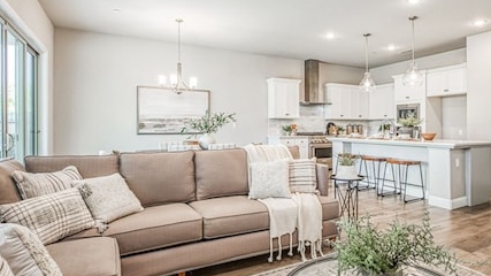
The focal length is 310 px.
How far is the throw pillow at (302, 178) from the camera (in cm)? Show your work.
Opposite edges: (302, 159), (302, 192)
Physical size ~ 33.4 cm
Size in pixels = 192 - 159 = 33 px
Distance from the camera = focal length * physical size / size in pixels = 310 * 33.4 / 33 = 313.8 cm
